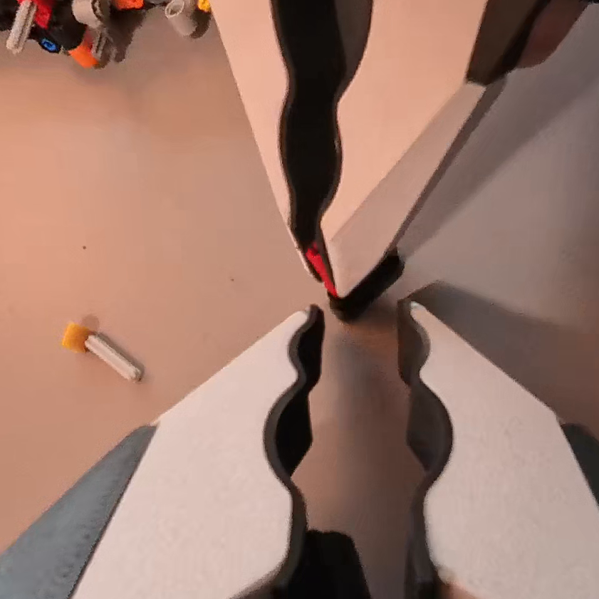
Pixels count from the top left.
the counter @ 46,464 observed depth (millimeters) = 184
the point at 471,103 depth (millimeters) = 95
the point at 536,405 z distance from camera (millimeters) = 93
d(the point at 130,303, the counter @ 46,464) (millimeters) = 57
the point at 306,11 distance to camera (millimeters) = 116
